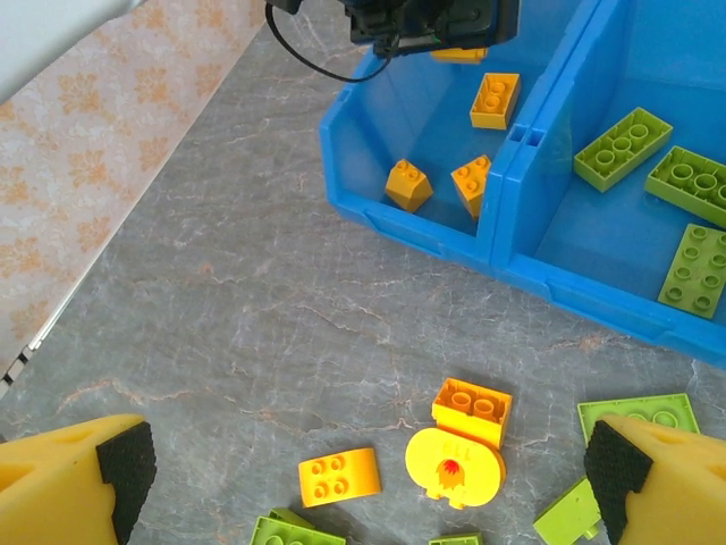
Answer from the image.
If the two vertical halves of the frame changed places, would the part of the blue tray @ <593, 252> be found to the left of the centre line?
yes
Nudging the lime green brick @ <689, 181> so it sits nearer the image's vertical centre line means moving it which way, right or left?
left
